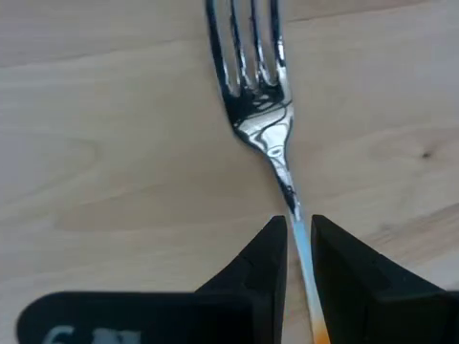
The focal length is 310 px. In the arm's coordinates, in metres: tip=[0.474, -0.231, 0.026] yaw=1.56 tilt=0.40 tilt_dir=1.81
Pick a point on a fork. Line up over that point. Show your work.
Fork: at (261, 115)
Where the gripper would land: (272, 210)
Gap right in the picture ≈ -0.005 m
Gap up in the picture ≈ 0.038 m
Picture right, in the arm's axes = (cos(yaw), sin(yaw)) = (cos(1.56), sin(1.56)) = (0.011, 1.000)
Picture up, in the arm's axes = (-sin(yaw), cos(yaw)) = (-1.000, 0.011)
Move = gap right × picture right + gap up × picture up = -0.005 × (0.011, 1.000) + 0.038 × (-1.000, 0.011) = (-0.038, -0.005) m
New position = tip + move = (0.474, -0.231) + (-0.038, -0.005) = (0.436, -0.236) m
Distance to move = √((-0.038)² + (-0.005)²) = 0.038 m
Lined up to begin with (within 0.02 m)? 0.038 ≥ 0.02, so no
